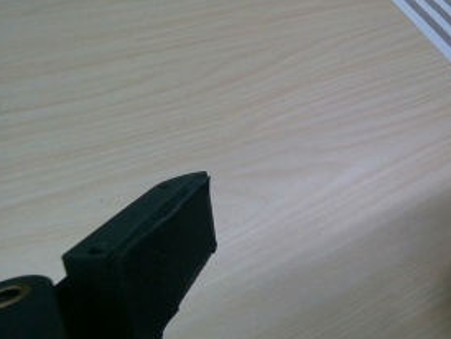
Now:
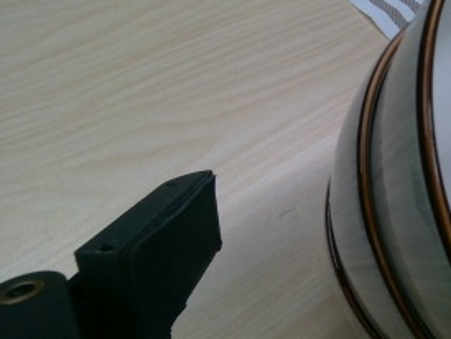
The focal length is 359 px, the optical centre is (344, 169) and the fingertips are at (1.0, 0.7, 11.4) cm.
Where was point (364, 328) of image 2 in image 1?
out of view
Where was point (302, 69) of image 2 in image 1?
[411, 115]
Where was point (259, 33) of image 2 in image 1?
[375, 81]
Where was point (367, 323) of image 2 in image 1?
out of view
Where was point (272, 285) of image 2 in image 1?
[392, 288]
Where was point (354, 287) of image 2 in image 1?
out of view
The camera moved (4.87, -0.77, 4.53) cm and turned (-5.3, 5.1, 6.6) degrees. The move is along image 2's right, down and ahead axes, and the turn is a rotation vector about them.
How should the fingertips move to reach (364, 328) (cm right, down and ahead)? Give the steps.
In image 1: out of view, so can't triangulate
Estimated depth ≈ 9.9 cm
Right of the camera = (x - centre x) · depth / focal length = (364 - 344) · 9.9 / 359 = 0.6 cm
Down from the camera = (y - centre y) · depth / focal length = (328 - 169) · 9.9 / 359 = 4.4 cm
From the fingertips = (right, down, depth) - fingertips = (0.6, 4.4, 9.9) - (1.0, 0.7, 11.4) = (-0.4, 3.7, -1.5) cm
Is that point where the fingertips would close? no
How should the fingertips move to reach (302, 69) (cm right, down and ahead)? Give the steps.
In image 1: (411, 115)
Lens distortion: small
Corrected for the turn = (411, 115) rotated by (5.3, -5.1, -6.6) degrees = (371, 76)
Disparity in x = 371 - 302 = 69 px
Pixels from centre = 371 - 344 = 27 px
Depth = (focal length · move right - pixels from centre · move ahead) / disparity = (359 · 4.87 - 27 · 4.53) / 69 = (1748.33 - 122.31) / 69 = 1626.02 / 69 = 23.6 cm
Right of the camera = (x - centre x) · depth / focal length = (302 - 344) · 23.6 / 359 = -2.8 cm
Down from the camera = (y - centre y) · depth / focal length = (69 - 169) · 23.6 / 359 = -6.6 cm
From the fingertips = (right, down, depth) - fingertips = (-2.8, -6.6, 23.6) - (1.0, 0.7, 11.4) = (-3.8, -7.3, 12.2) cm
Is that point where the fingertips would close? no
